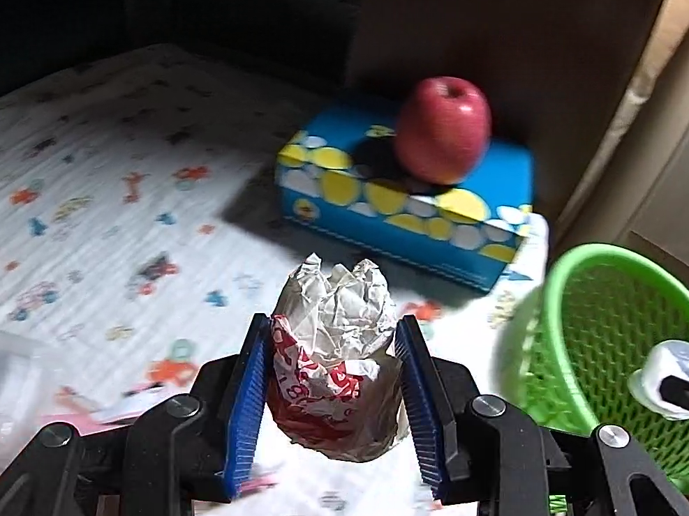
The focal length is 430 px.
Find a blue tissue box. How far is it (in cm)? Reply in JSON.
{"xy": [341, 180], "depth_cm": 35.9}
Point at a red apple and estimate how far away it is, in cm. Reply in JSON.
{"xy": [442, 133], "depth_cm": 31.5}
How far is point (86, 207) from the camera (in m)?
0.400
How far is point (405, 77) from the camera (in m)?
0.459
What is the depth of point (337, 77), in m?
0.637
